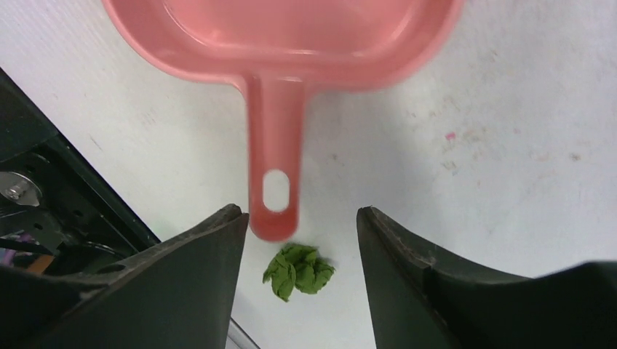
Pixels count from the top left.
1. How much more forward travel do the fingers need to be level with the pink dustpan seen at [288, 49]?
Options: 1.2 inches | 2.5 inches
2.5 inches
